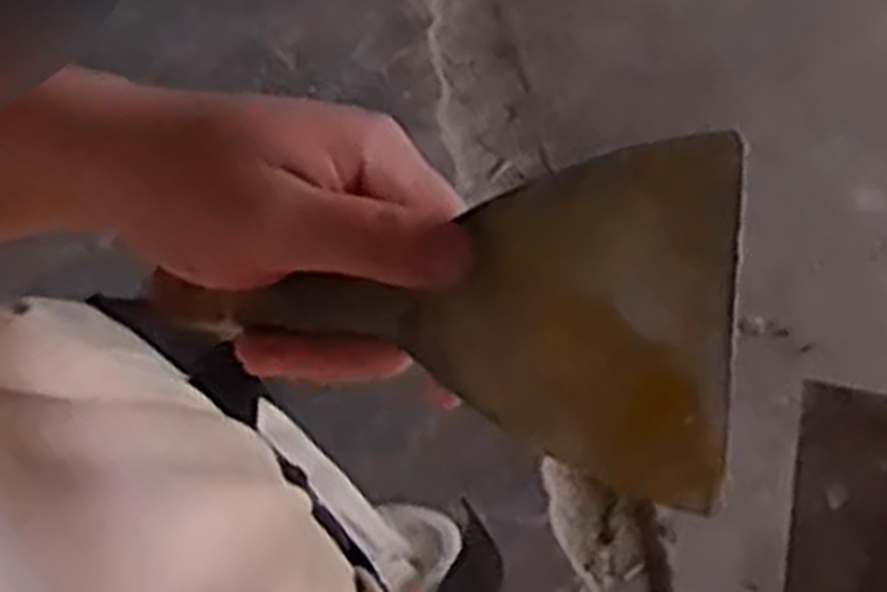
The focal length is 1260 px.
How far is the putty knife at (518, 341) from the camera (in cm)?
36.6
